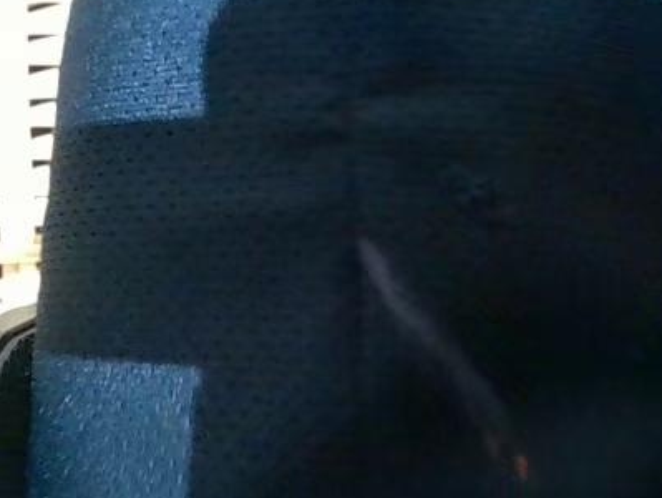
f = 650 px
- Let me know the depth of the navy cloth at [382, 228]. Answer in centimetres.
- 7.2 centimeters.
- How much is the distance from the spot at pixel [646, 415] to the navy cloth at [382, 228], in centimetres?
- 4.1 centimeters.
- What's the range from the camera to the spot at pixel [324, 458], in centimetres?
- 7.1 centimeters.
- Can you estimate how far the spot at pixel [481, 442] is from the spot at pixel [204, 234], in centimetres?
- 3.9 centimeters.
- So how far is the spot at pixel [173, 439] from the spot at pixel [407, 422], in centimetres?
- 2.6 centimeters.
